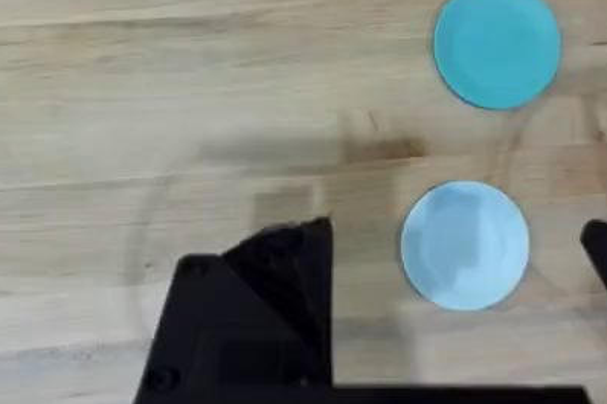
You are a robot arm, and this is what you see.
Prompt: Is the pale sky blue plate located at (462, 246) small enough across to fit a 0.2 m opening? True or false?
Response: True.

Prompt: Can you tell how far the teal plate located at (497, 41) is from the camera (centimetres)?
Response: 49.7 cm.

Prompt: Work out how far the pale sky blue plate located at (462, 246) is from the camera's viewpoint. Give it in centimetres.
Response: 49.3 cm.

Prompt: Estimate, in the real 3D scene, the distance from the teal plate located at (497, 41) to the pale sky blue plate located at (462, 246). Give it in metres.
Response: 0.185 m.

